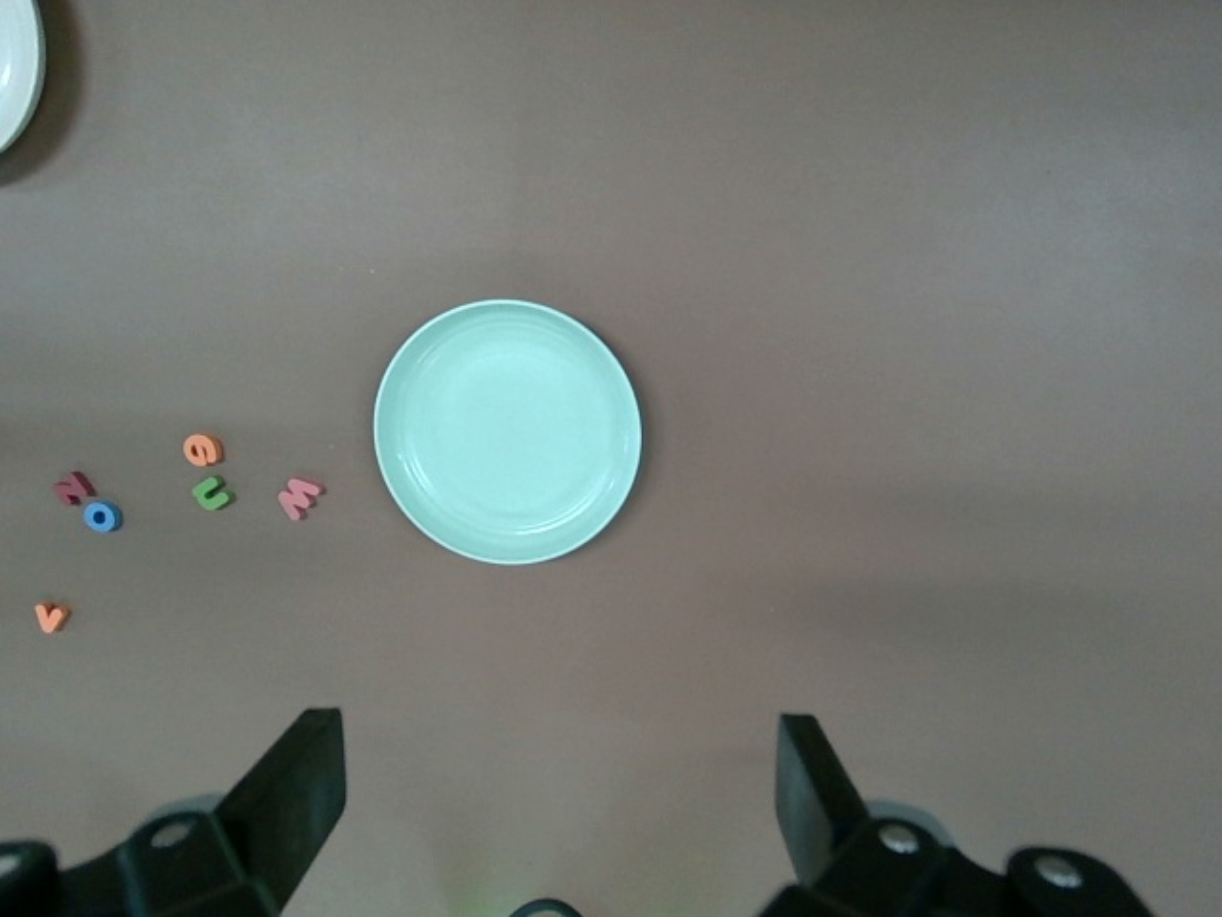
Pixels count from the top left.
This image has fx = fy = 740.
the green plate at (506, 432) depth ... 56.5 cm.
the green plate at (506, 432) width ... 20.1 cm.
